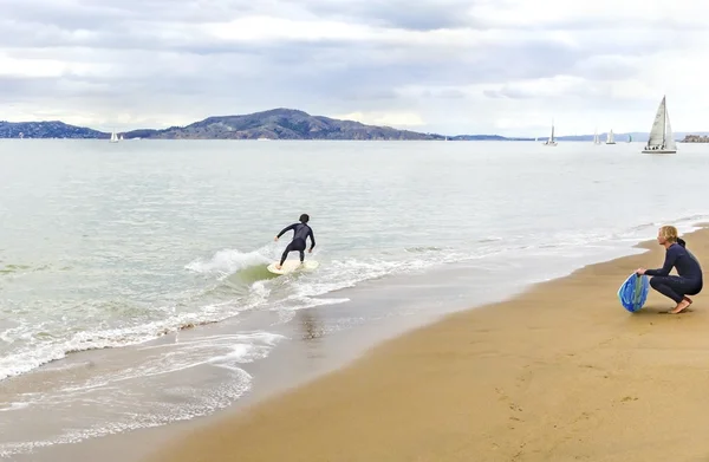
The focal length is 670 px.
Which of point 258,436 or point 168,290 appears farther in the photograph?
point 168,290

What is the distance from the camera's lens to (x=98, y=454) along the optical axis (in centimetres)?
678

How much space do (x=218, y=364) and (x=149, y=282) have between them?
8.21 m

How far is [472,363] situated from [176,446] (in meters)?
4.14

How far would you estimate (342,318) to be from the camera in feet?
41.4

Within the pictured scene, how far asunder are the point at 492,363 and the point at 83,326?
7.91 m

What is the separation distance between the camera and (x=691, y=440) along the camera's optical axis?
605 centimetres

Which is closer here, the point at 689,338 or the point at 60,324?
the point at 689,338

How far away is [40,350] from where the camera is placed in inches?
430

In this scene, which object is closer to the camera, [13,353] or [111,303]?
[13,353]

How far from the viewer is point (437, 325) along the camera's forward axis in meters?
11.7

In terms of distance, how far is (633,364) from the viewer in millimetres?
8320

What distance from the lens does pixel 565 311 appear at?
1229 cm

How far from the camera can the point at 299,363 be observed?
31.8 feet

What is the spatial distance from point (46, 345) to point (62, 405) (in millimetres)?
3514

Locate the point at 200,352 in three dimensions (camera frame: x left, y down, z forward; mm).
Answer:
(2382, 1880, 10414)

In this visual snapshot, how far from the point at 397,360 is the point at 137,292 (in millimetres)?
8694

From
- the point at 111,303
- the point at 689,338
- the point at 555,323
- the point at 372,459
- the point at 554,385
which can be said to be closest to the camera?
the point at 372,459

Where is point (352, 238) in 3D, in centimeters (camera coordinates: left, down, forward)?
(7, 27, 2611)

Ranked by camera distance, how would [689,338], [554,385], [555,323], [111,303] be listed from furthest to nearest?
[111,303], [555,323], [689,338], [554,385]

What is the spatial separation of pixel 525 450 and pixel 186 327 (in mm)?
7611

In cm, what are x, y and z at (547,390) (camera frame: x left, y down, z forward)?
(-222, 183, 775)

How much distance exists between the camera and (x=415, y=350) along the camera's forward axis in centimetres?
1018
